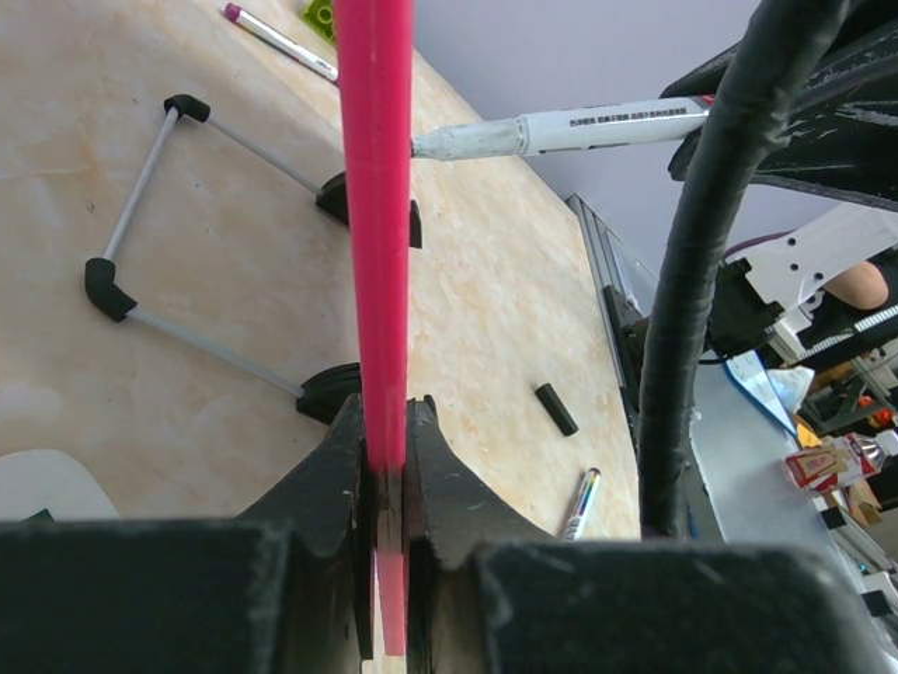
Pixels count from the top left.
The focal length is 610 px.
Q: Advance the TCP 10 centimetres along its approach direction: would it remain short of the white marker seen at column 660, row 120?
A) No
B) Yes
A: A
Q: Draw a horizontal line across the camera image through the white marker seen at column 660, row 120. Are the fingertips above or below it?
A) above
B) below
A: B
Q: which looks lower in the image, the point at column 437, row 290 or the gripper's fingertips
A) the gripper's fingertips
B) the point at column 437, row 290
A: A
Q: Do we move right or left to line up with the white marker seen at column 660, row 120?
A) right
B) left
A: A
